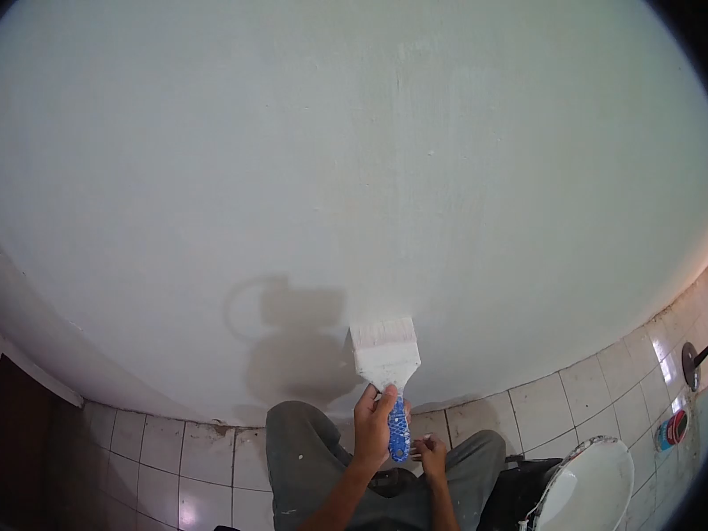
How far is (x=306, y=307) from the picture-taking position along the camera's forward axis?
398mm

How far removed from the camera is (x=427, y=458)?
17.80 inches

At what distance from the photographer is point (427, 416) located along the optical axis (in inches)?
37.22

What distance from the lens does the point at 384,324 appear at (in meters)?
0.428

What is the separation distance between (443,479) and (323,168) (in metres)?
0.586

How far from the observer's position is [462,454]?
18.71 inches

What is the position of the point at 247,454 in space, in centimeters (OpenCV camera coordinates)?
(-44.0, 80.7, 88.3)

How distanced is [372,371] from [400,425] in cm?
9.1

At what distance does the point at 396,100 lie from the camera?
0.203 meters

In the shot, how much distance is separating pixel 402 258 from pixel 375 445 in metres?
0.246

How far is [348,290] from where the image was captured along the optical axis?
37.6cm

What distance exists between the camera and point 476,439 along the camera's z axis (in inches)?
20.01

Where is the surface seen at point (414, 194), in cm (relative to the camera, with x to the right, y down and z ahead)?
(6.5, -7.5, 27.6)

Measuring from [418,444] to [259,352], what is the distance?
0.413m

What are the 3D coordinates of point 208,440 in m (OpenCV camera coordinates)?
(-0.669, 0.820, 0.941)

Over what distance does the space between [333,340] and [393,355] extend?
5.37 inches

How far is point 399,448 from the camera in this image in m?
0.294
